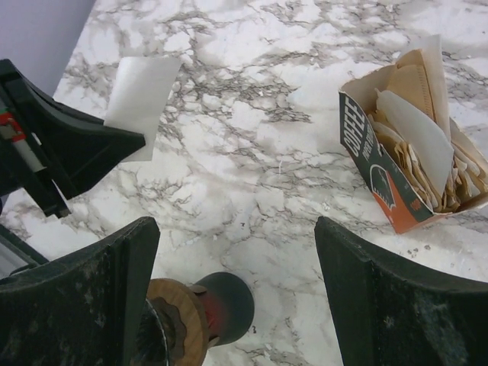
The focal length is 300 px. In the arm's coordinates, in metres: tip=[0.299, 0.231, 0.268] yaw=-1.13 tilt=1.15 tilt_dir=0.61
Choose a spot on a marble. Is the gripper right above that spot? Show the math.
Marble: at (249, 164)
Going straight down, the gripper lands at: (315, 246)
Gap right in the picture: about -0.085 m
Gap up in the picture: about 0.118 m
Picture right, in the arm's axes = (cos(yaw), sin(yaw)) = (cos(-1.13), sin(-1.13)) = (0.427, -0.904)
Picture up, in the arm's axes = (-sin(yaw), cos(yaw)) = (0.904, 0.427)
Move = gap right * picture right + gap up * picture up = -0.085 * (0.427, -0.904) + 0.118 * (0.904, 0.427) = (0.070, 0.127) m
Goal = tip + move = (0.299, 0.231) + (0.070, 0.127) = (0.369, 0.358) m
Distance to move = sqrt(0.070^2 + 0.127^2) = 0.145 m
Lined up (within 0.02 m)? 0.145 >= 0.02, so no
